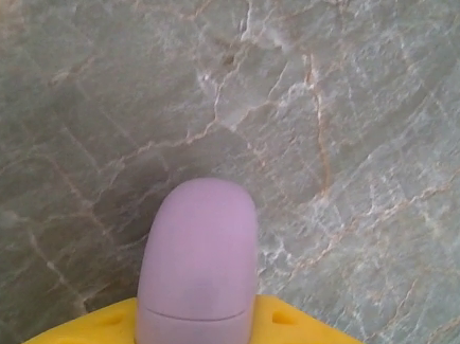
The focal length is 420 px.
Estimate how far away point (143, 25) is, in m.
0.101
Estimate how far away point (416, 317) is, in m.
0.149
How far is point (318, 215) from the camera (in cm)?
12.7
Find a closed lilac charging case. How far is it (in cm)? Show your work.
Pixel: (198, 278)
Opposite edges: (138, 296), (252, 303)
Size in pixels = √((252 - 138)² + (303 - 296)²) = 114 px
True size ≈ 1.9 cm
Depth = focal length × true size / size in pixels = 420 × 1.9 / 114 = 7.0 cm
